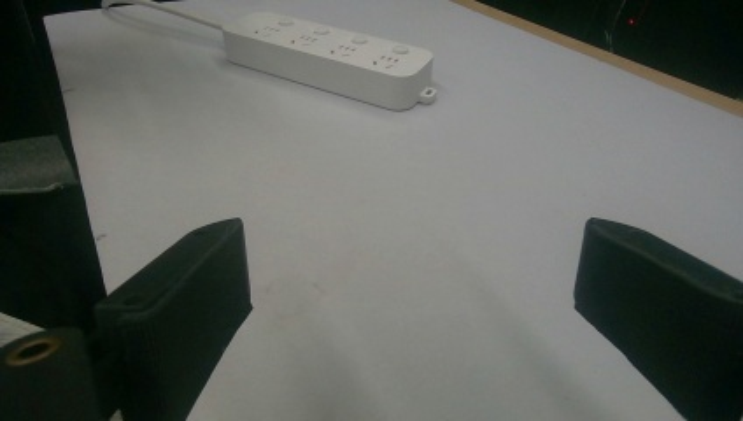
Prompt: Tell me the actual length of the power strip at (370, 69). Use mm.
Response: 198 millimetres.

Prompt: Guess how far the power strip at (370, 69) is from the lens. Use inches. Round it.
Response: 12 inches.

